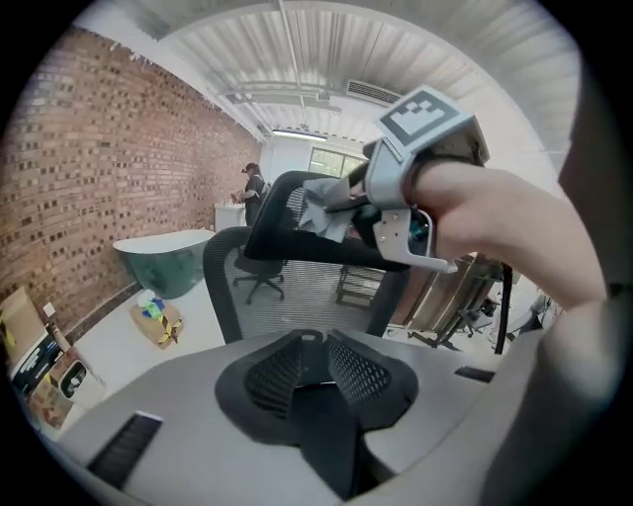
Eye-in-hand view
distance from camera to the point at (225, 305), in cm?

Around 27 cm

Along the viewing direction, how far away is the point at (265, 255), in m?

Around 0.24 m

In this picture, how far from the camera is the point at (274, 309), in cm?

Around 29 cm

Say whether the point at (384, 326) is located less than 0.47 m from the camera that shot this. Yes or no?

Yes

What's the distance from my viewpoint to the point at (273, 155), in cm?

Around 345 cm

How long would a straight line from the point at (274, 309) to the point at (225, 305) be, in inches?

Around 4 in

